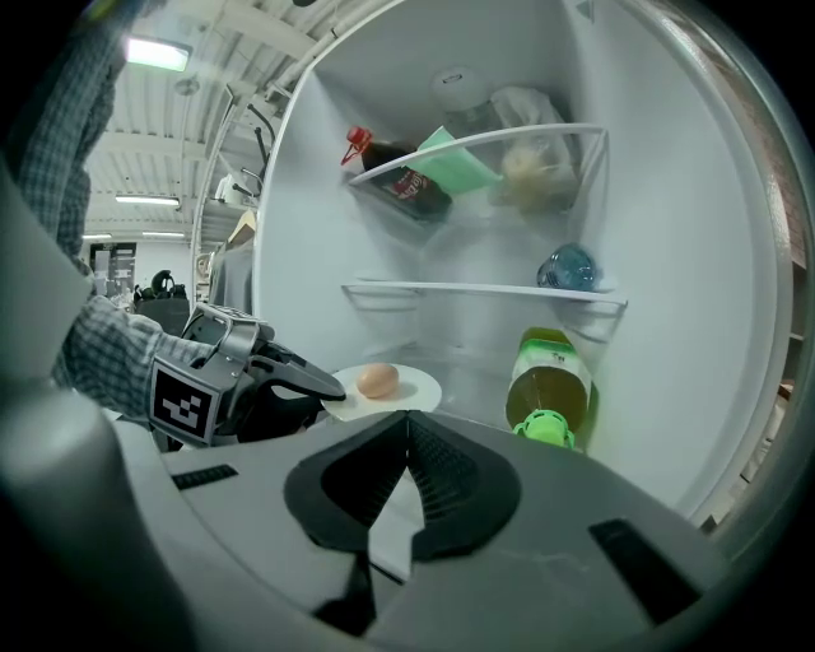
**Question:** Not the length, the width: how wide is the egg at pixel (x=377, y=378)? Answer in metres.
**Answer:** 0.05 metres.

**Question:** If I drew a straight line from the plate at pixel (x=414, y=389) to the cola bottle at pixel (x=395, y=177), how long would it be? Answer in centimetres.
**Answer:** 37 centimetres.

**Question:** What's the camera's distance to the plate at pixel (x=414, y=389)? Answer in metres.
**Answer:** 0.24 metres.

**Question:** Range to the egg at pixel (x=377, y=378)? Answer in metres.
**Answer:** 0.22 metres.

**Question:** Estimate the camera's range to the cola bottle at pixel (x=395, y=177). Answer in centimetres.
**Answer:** 31 centimetres.

